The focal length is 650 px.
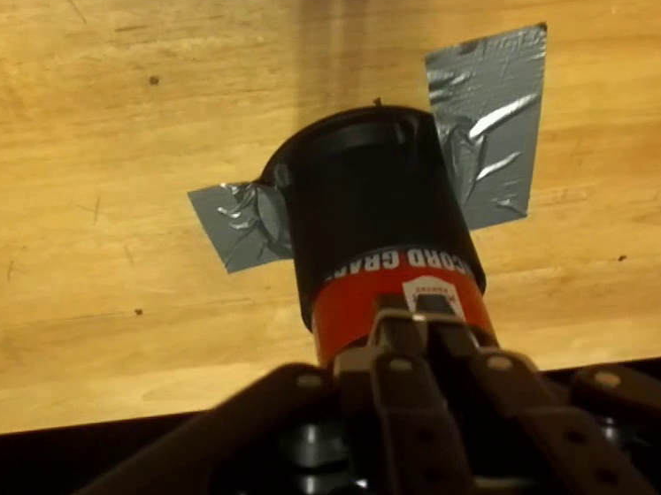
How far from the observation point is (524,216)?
35.6 centimetres

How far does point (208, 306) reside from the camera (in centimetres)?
38.6

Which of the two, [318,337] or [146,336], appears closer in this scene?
[318,337]

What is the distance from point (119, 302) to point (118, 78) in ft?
0.53

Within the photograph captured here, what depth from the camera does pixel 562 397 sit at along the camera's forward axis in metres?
0.12

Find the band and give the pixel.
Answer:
(420, 318)

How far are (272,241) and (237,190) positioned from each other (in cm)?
4.3

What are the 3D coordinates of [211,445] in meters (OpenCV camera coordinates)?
(-0.019, 0.031, 0.100)

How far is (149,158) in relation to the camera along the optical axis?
28.4 centimetres

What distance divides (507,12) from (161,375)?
323mm

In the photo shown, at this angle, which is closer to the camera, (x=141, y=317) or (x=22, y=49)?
(x=22, y=49)

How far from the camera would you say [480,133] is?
0.981 ft

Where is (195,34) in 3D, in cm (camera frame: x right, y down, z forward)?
(-5.0, -7.9, 23.8)

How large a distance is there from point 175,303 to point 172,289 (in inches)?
0.59

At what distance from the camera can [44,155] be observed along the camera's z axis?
27.3 cm

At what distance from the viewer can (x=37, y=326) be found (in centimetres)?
37.8

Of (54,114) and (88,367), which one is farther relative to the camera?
(88,367)

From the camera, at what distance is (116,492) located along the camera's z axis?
0.292 ft
